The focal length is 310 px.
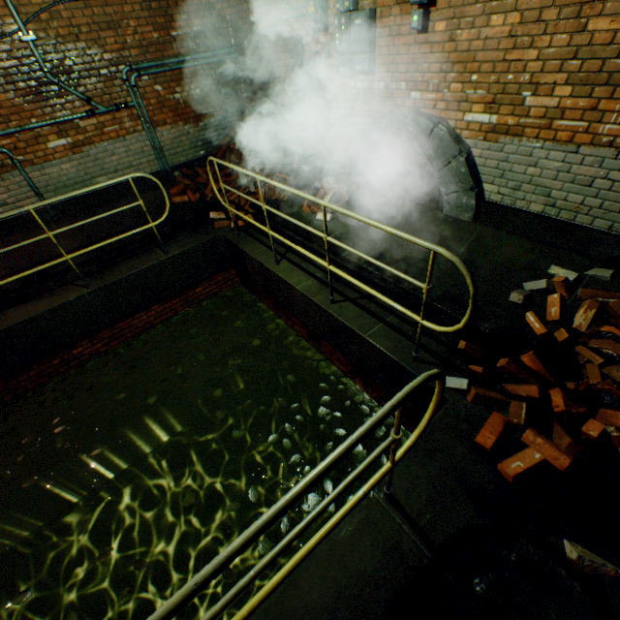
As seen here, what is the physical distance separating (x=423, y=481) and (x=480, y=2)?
4457 millimetres

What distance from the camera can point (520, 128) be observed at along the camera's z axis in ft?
10.8

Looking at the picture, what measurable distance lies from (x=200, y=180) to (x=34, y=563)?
27.6ft

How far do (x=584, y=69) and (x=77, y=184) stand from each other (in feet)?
24.6

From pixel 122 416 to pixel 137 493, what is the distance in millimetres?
2039

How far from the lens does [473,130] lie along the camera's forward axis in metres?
3.67

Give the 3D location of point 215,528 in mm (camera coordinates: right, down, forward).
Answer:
(-2025, 4682, 6645)

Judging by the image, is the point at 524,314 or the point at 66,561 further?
the point at 66,561

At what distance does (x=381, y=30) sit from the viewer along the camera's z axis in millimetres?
3934

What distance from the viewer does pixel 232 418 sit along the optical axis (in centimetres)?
793

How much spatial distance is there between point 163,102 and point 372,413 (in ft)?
22.5

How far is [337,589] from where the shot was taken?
6.33 ft

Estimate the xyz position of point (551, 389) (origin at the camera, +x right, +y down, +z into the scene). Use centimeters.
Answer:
(207, 68, 265)

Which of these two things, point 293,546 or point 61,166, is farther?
point 293,546

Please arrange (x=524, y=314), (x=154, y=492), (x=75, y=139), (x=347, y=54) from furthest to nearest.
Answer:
(x=154, y=492), (x=75, y=139), (x=347, y=54), (x=524, y=314)

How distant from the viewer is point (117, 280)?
4.93 m

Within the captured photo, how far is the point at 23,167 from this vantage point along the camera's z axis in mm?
5309

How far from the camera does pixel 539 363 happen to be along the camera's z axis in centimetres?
282

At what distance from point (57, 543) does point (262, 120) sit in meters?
9.79

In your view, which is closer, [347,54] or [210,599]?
[347,54]

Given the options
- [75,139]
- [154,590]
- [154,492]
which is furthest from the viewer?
[154,492]

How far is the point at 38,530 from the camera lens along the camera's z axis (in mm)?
6266

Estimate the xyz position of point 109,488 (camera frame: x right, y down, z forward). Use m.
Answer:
(-4.36, 3.89, 6.75)
